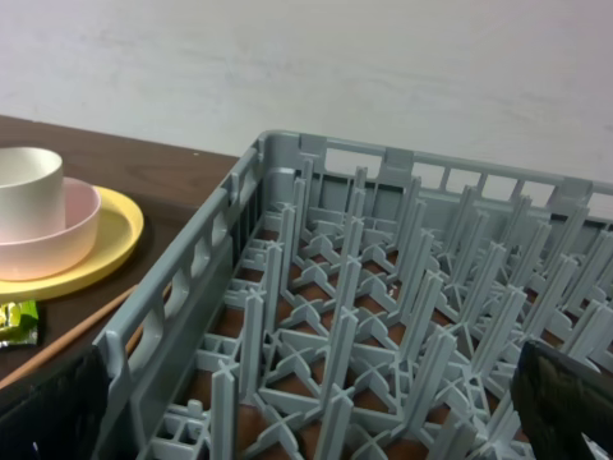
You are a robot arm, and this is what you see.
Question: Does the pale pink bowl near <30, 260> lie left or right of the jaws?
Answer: left

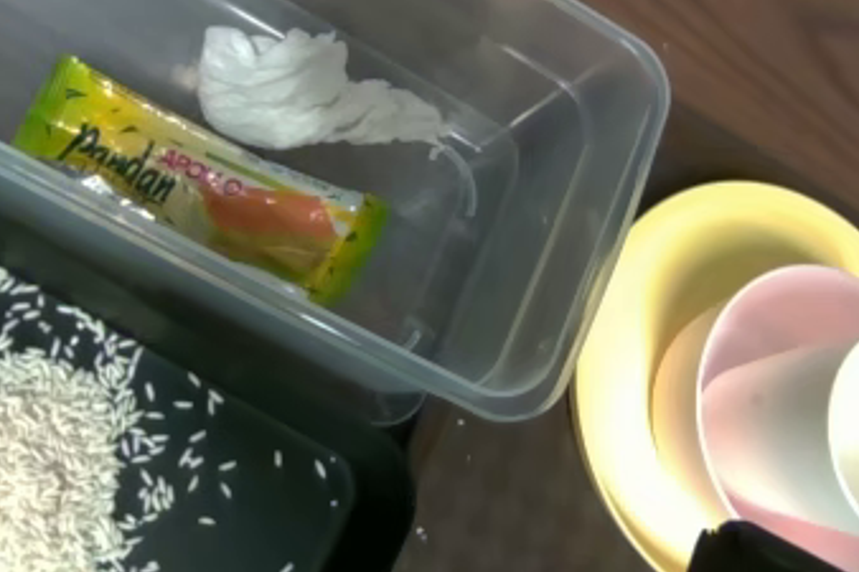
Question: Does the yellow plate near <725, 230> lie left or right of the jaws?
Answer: right

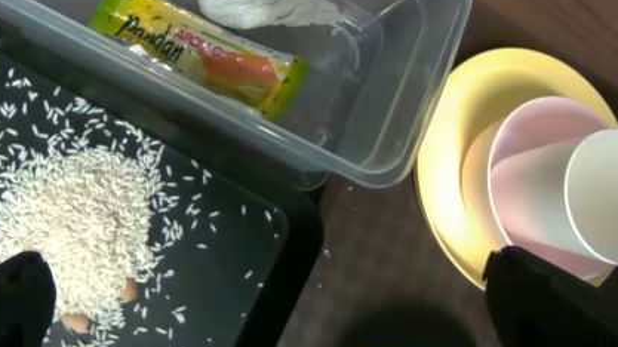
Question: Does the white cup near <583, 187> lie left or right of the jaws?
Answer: right

